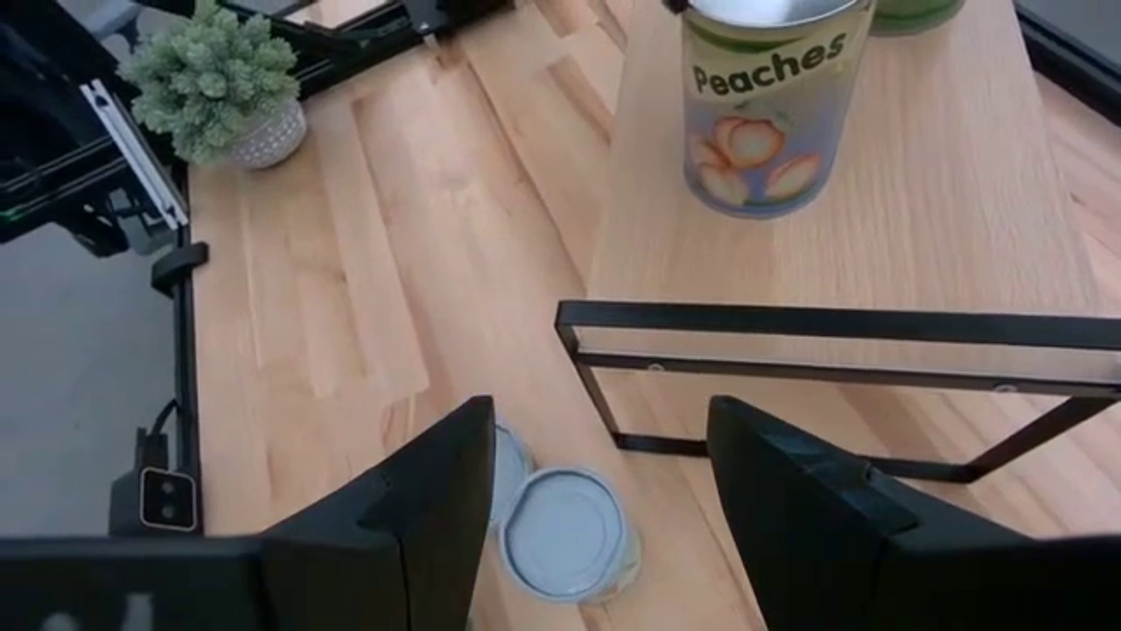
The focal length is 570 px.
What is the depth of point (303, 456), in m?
0.424
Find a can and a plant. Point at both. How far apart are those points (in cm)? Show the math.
Can: at (768, 49), depth ≈ 18.7 cm
Plant: at (207, 69), depth ≈ 49.1 cm
Difference across the image ≈ 39.6 cm
Depth difference = 49.1 - 18.7 = 30.4 cm
Straight-line distance = √(difference across the image² + depth difference²) = √(39.6² + 30.4²) = 49.9 cm
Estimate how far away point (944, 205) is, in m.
0.244
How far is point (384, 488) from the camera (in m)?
0.068
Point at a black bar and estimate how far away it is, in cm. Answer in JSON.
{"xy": [990, 330], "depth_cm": 18.3}
